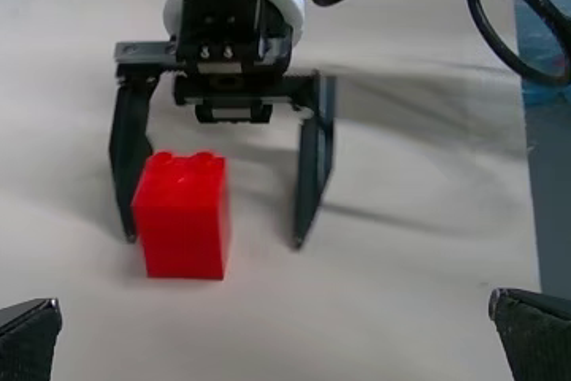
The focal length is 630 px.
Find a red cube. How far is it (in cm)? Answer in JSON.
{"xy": [181, 199], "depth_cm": 22.2}
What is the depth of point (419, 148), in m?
0.311
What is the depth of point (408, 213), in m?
0.270
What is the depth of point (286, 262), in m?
0.248
